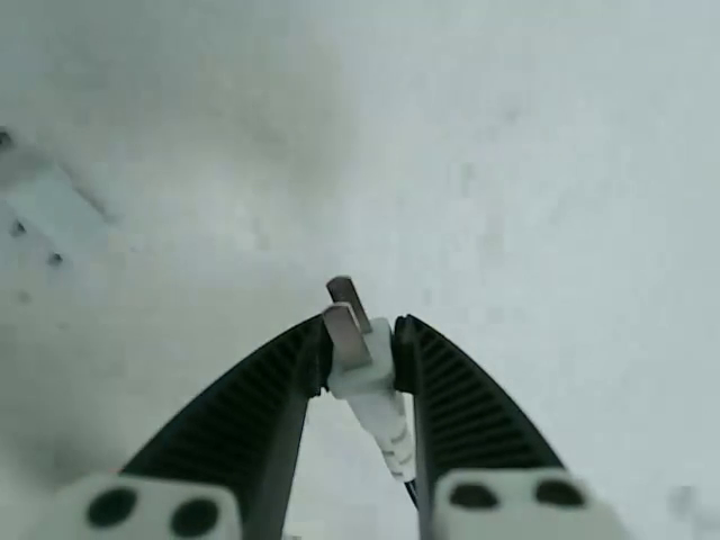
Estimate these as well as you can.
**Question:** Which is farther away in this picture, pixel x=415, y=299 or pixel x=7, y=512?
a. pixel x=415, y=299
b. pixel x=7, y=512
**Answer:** b.

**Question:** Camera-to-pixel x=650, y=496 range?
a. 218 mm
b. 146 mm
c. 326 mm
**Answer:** a.

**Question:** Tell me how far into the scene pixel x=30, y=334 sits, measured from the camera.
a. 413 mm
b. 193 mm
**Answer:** b.

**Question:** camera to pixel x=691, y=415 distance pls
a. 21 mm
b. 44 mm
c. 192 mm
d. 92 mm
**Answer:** c.

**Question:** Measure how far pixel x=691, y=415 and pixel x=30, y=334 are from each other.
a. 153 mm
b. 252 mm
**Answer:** b.

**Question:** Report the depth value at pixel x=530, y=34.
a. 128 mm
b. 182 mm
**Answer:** a.

